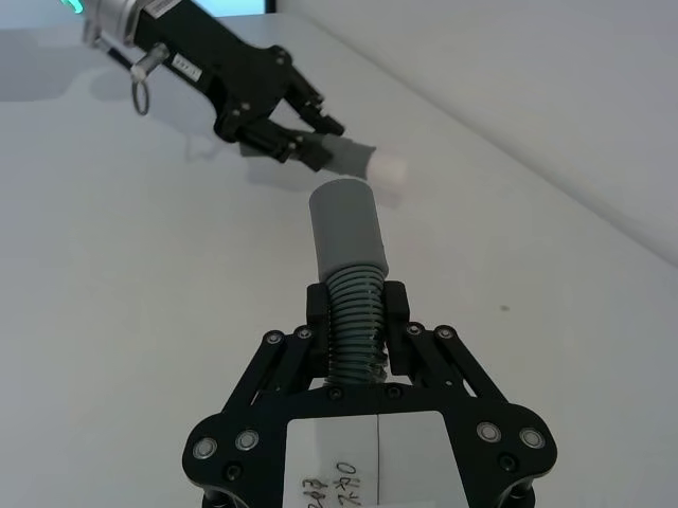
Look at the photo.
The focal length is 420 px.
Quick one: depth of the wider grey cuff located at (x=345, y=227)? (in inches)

6.8

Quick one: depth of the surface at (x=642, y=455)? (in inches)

9.3

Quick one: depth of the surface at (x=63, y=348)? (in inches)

10.6

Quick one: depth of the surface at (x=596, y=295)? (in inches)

12.3

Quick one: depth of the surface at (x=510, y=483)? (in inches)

3.7

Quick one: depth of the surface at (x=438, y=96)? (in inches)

20.7

